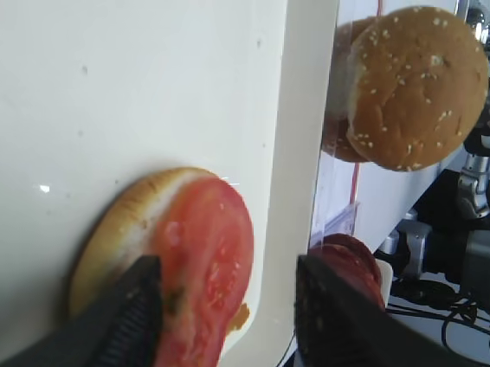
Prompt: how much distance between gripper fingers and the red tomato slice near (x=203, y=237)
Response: 28 mm

